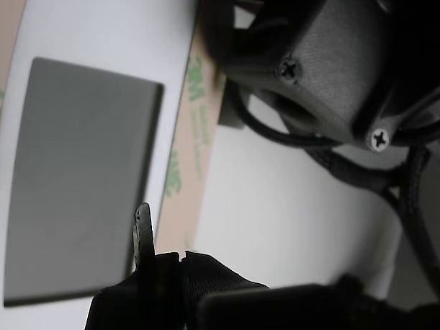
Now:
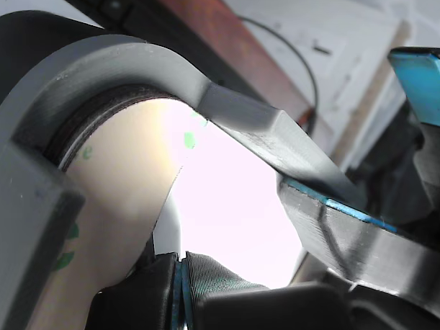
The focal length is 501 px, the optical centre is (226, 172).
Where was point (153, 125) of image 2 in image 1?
out of view
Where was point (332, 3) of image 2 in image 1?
out of view
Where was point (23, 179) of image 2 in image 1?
out of view
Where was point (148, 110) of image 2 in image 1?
out of view
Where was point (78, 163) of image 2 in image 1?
out of view
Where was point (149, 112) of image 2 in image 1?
out of view
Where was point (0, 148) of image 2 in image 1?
out of view
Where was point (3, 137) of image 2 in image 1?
out of view
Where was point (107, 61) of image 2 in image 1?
out of view
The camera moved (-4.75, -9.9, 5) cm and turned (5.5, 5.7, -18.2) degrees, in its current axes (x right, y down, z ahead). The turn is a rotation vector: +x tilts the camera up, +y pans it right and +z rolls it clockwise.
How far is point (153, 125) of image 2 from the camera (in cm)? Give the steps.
Same point in image 1: out of view, so can't triangulate
Depth by eye ~ 10.4 cm
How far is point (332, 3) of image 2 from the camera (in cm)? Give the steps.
Same point in image 1: out of view, so can't triangulate
Depth by eye ~ 190.3 cm
